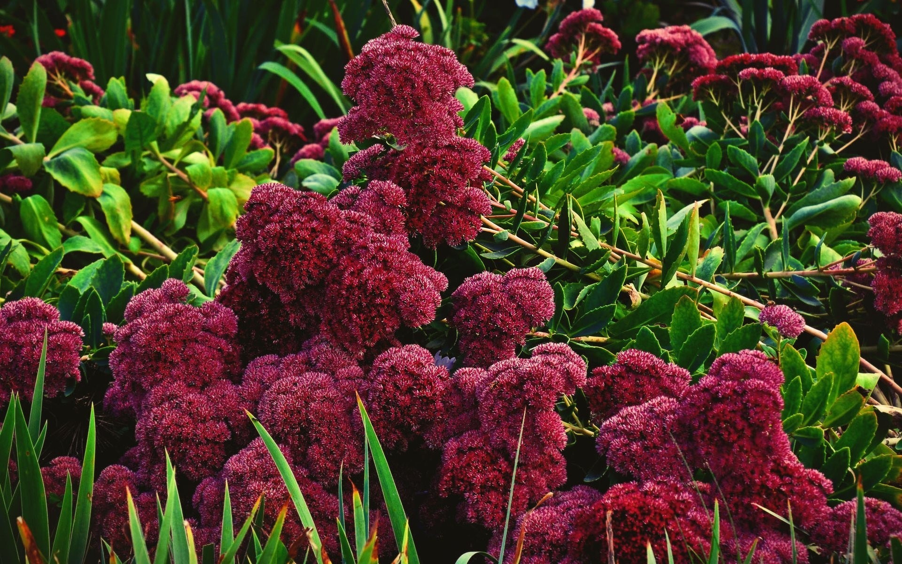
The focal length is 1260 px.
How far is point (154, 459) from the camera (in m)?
0.852
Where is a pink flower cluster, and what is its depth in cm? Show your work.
Pixel: (326, 270)
Edges: (232, 262), (447, 282)
Span in the image = √((447 - 232)² + (282 - 262)²) = 216 px
Real span ≈ 14.8 cm
Distance from the camera = focal length × real span / span in the image = 1260 × 14.8 / 216 = 86.3 cm
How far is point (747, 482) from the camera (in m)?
0.754
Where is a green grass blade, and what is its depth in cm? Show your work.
Pixel: (32, 483)
Edges: (17, 402), (44, 553)
Span in the image = √((44 - 17)² + (553 - 402)²) = 153 px
Real span ≈ 9.6 cm
Distance from the camera = focal length × real span / span in the image = 1260 × 9.6 / 153 = 79.1 cm
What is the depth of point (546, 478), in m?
0.798
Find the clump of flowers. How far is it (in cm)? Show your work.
Pixel: (169, 346)
Edges: (106, 393), (231, 313)
Span in the image = √((231 - 106)² + (393 - 313)²) = 148 px
Real span ≈ 10.5 cm
Distance from the camera = focal length × real span / span in the image = 1260 × 10.5 / 148 = 89.4 cm
